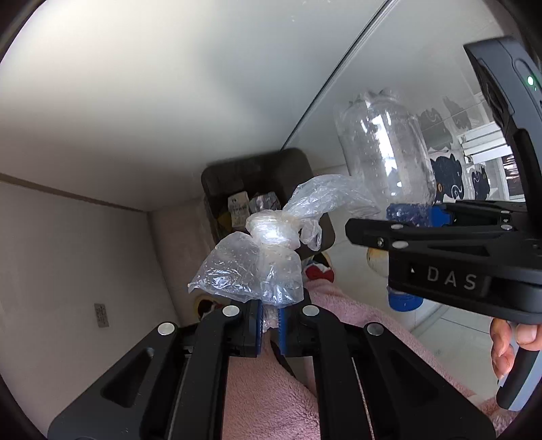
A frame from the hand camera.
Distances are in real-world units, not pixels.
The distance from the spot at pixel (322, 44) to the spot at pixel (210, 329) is 7 in.
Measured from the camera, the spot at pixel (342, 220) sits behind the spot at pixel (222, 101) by 23 in.
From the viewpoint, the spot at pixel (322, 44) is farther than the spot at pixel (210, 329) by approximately 2 in.
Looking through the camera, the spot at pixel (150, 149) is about 8 in away.
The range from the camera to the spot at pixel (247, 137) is 11 in.
